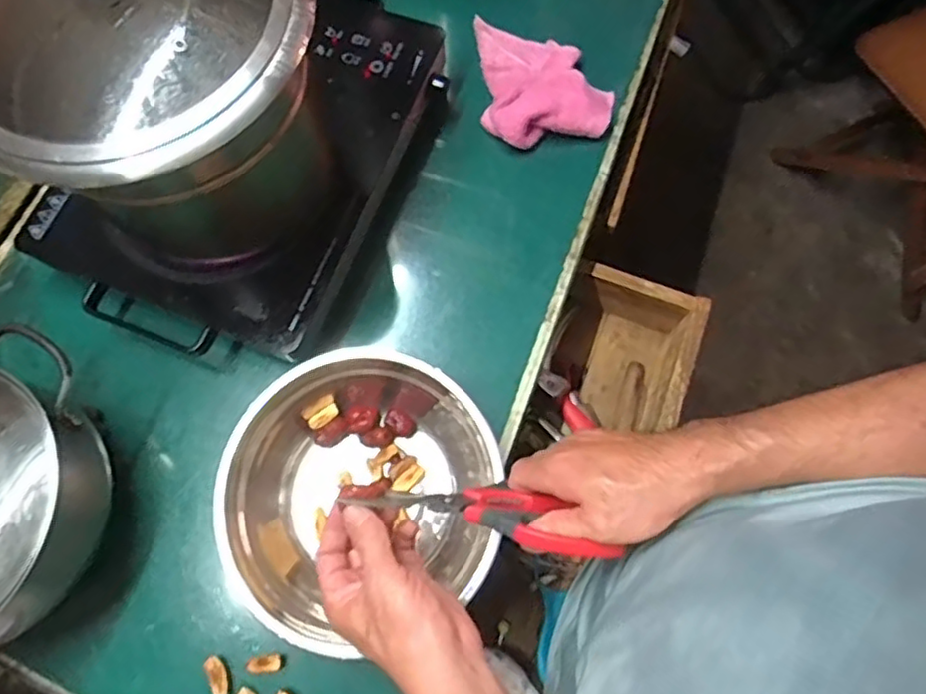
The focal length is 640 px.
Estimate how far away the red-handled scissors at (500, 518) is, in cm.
44.9
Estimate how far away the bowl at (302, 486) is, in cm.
55.0
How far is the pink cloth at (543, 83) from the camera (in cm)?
72.4
